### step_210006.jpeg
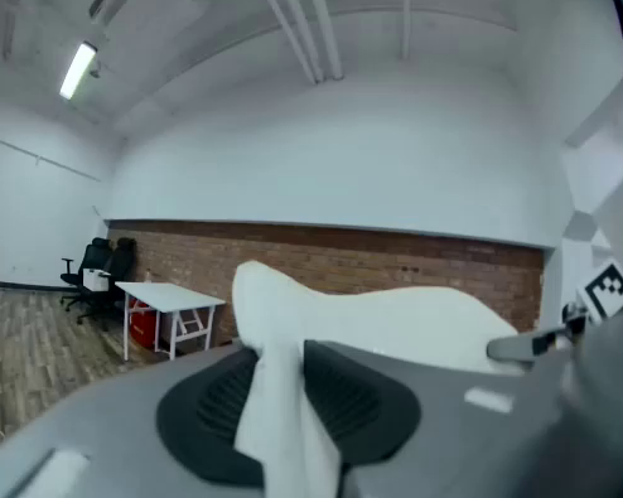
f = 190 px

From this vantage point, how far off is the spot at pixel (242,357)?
It's about 0.09 metres away.
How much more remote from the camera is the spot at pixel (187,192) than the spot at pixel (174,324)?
The spot at pixel (187,192) is farther by 0.58 metres.
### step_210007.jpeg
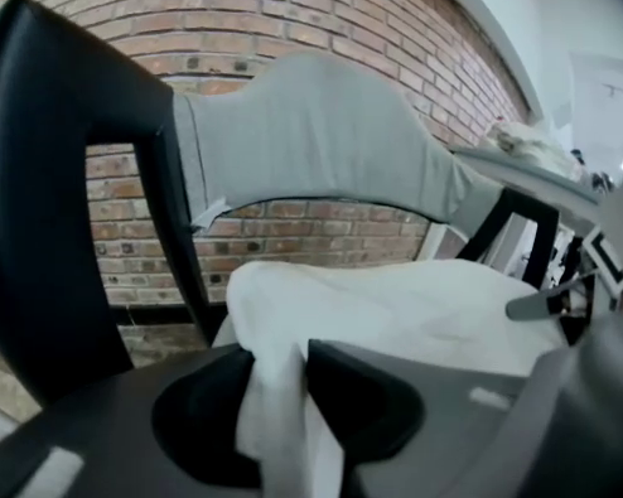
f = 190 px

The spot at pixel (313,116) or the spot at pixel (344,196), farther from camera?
The spot at pixel (344,196) is further away.
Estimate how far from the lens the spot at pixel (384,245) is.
About 0.78 metres from the camera.
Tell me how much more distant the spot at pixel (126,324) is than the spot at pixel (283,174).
The spot at pixel (126,324) sits 0.22 metres further back.
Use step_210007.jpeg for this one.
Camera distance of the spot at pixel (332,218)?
Estimated at 0.62 metres.
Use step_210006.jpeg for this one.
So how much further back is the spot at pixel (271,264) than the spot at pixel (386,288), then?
0.21 metres.
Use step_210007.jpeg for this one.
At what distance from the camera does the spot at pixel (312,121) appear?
I'd say 0.27 metres.
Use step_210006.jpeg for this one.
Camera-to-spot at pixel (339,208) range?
About 1.21 metres from the camera.
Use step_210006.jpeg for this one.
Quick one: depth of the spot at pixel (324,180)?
Looks like 1.24 metres.
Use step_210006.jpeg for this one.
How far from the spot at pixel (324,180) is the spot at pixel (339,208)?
Close to 0.22 metres.
